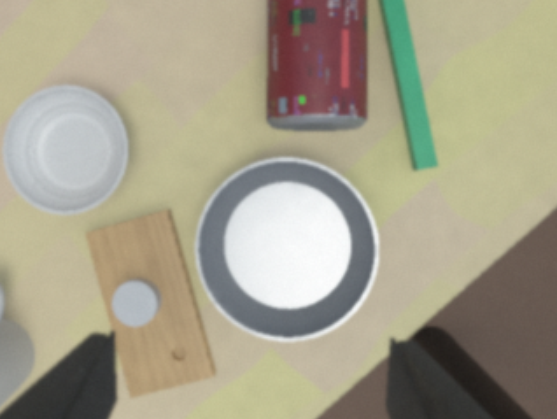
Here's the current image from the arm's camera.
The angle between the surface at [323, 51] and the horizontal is 5°.
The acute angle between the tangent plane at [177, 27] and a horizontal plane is 0°.
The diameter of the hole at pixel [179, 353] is 1 cm.
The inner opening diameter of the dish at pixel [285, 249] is 13 cm.
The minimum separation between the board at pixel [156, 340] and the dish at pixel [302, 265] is 2 cm.
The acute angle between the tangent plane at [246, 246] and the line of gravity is 90°.
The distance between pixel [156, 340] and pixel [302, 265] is 13 cm.
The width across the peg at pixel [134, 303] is 4 cm.
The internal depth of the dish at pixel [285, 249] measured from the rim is 3 cm.
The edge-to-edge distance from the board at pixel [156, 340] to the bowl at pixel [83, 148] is 2 cm.
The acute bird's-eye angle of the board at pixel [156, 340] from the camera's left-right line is 74°.
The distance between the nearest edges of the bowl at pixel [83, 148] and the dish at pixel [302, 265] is 7 cm.
